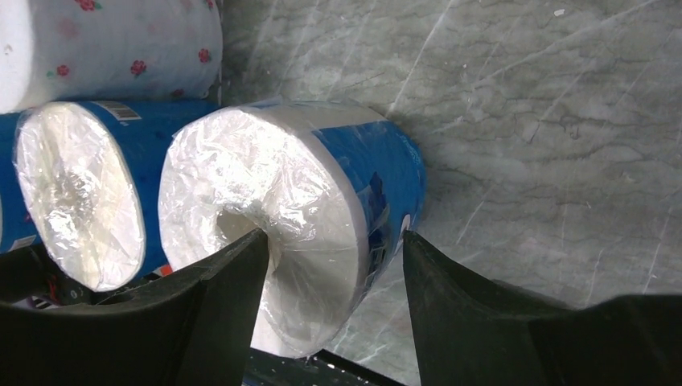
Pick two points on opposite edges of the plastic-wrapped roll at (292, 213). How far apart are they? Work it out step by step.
Physical size ≈ 10.1 cm
Edge pixels: (181, 131), (377, 275)
Apparent size = √((377 - 181)² + (275 - 131)²) = 243 px
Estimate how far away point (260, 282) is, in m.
0.13
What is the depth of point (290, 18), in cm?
22.6
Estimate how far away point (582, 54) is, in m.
0.17
